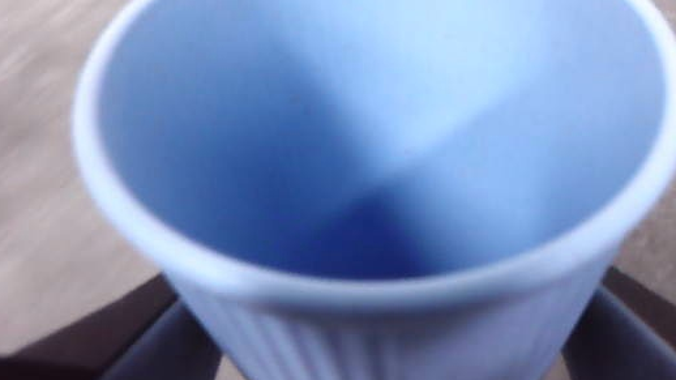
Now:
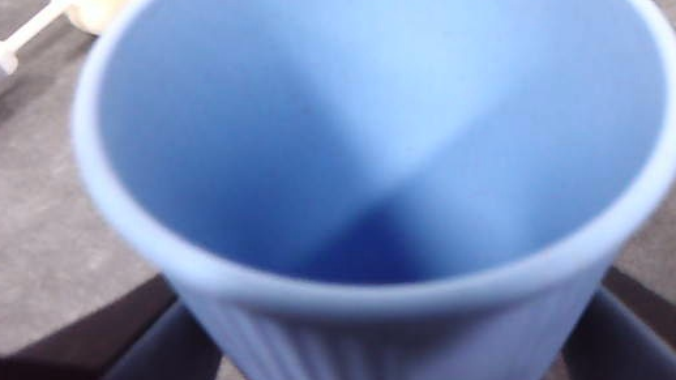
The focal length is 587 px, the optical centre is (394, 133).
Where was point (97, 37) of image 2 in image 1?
hidden
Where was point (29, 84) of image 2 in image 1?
hidden
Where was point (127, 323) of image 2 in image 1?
on the gripper
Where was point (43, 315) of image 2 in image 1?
hidden
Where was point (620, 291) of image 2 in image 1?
on the gripper
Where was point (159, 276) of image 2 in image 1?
on the gripper
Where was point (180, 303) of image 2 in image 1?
on the gripper
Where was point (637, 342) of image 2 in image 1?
on the gripper
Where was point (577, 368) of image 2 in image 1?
on the gripper
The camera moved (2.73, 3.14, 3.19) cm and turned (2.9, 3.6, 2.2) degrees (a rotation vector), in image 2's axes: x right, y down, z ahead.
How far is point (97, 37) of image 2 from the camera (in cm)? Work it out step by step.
Same point in image 1: hidden, so can't triangulate
Estimated depth ≈ 27.8 cm
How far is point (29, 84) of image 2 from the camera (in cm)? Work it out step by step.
Same point in image 1: hidden, so can't triangulate
Estimated depth ≈ 25.6 cm
